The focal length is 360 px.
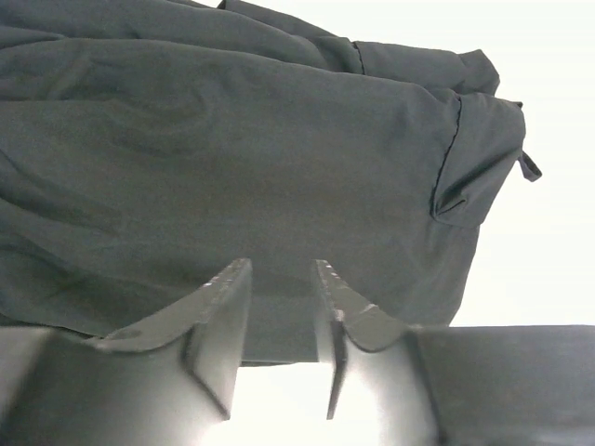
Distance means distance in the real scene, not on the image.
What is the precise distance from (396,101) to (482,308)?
0.892ft

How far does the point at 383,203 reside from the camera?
0.276 meters

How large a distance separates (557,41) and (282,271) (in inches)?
16.33

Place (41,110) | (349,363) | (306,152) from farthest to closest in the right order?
(306,152) → (41,110) → (349,363)

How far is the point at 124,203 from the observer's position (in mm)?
202

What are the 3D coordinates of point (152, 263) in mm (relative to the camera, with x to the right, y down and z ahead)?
(-89, 21, 218)

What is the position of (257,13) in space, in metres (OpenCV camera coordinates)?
(-0.030, -0.152, 0.255)

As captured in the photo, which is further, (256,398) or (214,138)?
(256,398)

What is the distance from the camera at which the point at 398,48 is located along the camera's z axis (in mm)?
271

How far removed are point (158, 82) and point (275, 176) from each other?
0.287ft

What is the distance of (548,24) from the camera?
15.53 inches

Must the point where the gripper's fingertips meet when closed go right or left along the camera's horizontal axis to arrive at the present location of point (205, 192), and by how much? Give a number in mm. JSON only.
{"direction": "left", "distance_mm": 52}

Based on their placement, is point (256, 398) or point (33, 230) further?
point (256, 398)

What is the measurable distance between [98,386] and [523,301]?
1.630 feet

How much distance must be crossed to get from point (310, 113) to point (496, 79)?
0.581 feet

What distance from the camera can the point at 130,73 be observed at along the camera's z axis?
20.0 cm

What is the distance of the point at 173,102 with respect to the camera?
0.208 meters

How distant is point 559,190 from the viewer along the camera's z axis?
439 mm

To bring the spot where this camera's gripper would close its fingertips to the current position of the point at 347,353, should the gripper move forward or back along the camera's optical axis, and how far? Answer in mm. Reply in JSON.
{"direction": "back", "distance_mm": 89}

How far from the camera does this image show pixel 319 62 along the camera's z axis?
10.10 inches

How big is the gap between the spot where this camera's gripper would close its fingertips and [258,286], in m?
0.100

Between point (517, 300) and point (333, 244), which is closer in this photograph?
point (333, 244)

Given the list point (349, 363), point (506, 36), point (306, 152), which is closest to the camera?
point (349, 363)

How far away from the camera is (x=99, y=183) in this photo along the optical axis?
19.6cm

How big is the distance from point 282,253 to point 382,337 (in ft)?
0.580

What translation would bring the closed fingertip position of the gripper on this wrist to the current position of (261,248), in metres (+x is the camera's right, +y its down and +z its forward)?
(-0.019, -0.003, 0.091)

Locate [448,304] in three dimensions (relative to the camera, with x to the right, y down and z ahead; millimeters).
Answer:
(137, 70, 334)
